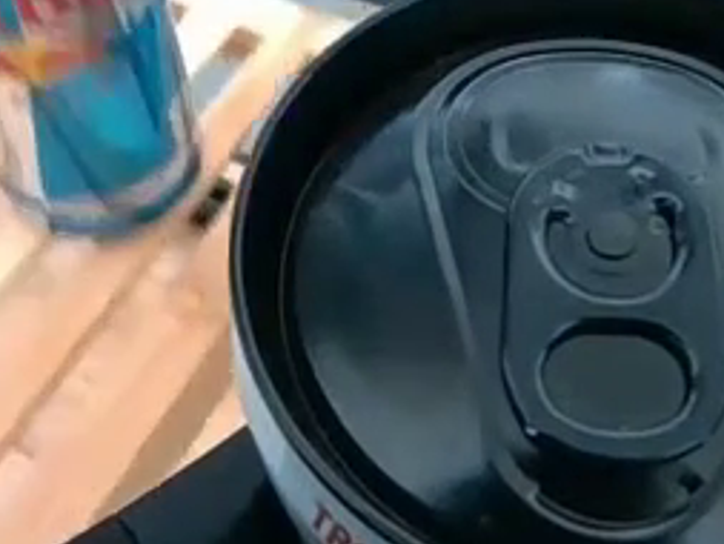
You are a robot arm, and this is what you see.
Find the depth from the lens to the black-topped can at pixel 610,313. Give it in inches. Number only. 2.7
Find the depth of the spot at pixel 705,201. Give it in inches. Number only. 3.0
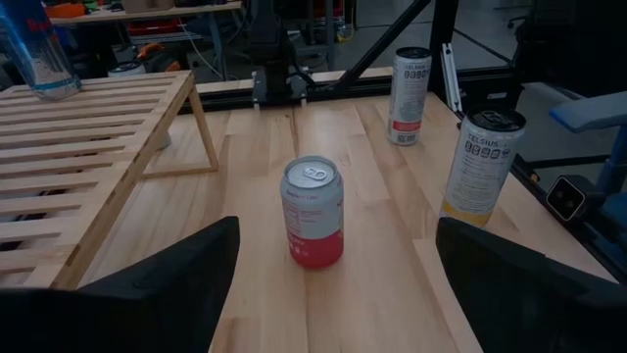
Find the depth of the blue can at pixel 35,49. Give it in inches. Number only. 14.2
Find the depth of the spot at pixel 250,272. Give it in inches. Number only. 14.9
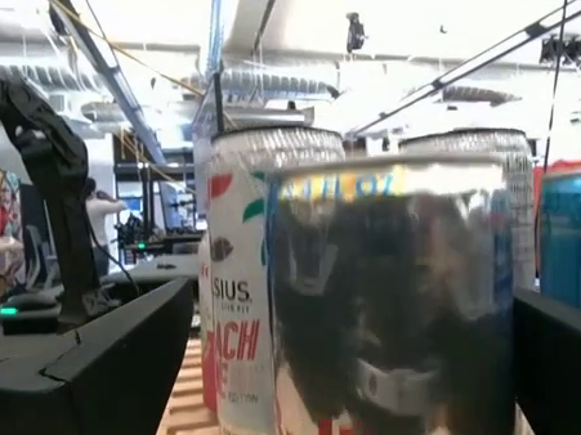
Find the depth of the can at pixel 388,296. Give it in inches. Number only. 2.8
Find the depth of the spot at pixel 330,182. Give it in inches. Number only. 2.9
